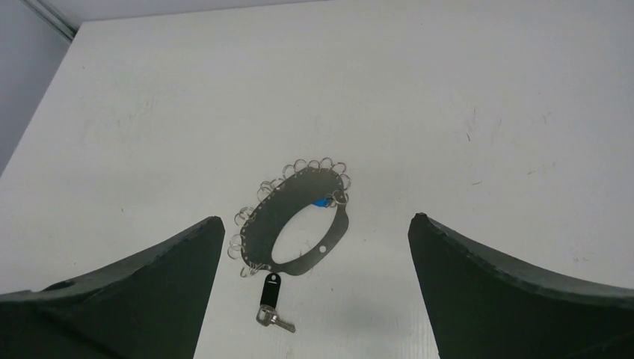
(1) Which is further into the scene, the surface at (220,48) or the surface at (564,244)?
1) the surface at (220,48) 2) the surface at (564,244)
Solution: 1
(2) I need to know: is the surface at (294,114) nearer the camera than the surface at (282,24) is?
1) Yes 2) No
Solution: 1
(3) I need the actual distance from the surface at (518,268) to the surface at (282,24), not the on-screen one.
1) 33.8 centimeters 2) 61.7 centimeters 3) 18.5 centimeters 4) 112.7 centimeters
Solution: 2
